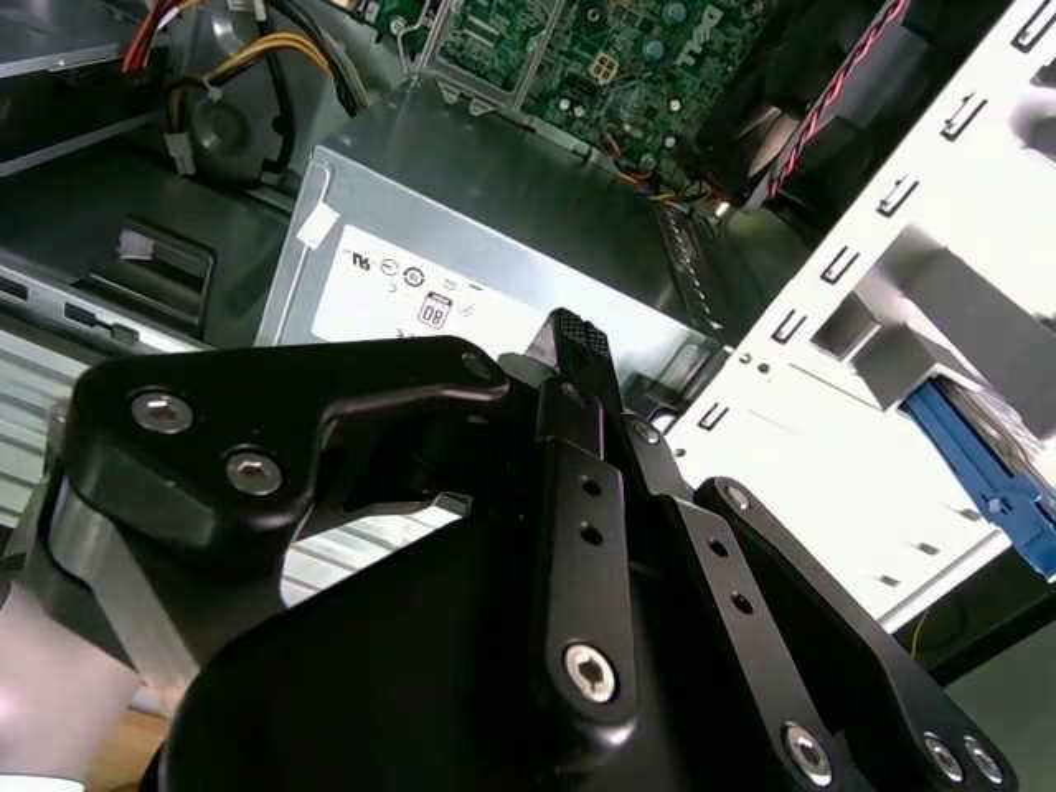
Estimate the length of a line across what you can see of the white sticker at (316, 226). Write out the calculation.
True span ≈ 1.4 cm
Edges: (304, 243), (330, 208)
Span in the image = √((330 − 304)² + (243 − 208)²) = 44 px
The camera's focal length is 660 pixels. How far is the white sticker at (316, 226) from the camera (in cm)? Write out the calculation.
Distance = focal length × true span / span in the image = 660 × 1.4 / 44 = 21.0 cm
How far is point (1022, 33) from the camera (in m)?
0.148
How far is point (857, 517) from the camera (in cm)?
46.2
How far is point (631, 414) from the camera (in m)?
0.130
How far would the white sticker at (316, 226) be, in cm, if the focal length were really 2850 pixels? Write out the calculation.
Distance = focal length × true span / span in the image = 2850 × 1.4 / 44 = 90.7 cm
